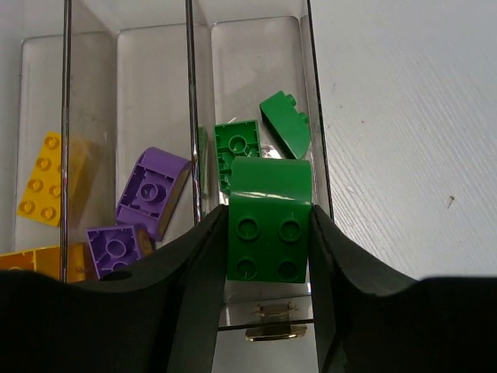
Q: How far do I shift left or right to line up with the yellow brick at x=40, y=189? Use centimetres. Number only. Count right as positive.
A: -16.7
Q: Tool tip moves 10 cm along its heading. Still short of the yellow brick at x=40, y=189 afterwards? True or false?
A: false
